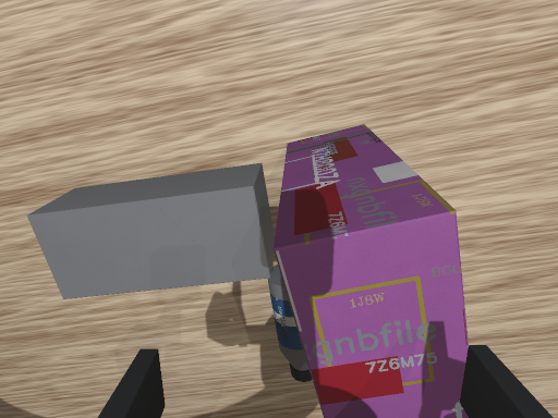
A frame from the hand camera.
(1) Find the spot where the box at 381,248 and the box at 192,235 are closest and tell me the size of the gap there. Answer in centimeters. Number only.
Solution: 2.6
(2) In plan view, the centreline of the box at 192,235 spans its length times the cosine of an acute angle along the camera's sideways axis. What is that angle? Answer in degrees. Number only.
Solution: 9
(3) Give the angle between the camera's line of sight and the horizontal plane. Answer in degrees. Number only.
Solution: 68
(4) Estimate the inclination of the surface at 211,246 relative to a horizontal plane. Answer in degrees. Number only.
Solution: 0
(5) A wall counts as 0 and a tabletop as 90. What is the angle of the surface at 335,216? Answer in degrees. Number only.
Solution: 0
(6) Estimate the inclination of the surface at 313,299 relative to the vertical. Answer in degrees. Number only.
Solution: 90
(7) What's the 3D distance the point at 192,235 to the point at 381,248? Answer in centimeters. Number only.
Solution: 18.1
